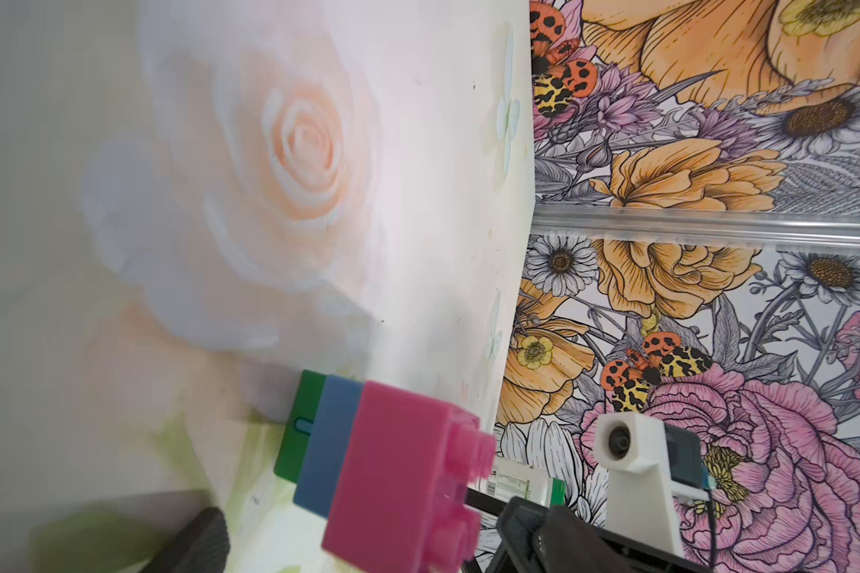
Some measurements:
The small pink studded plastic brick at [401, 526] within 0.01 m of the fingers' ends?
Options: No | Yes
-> No
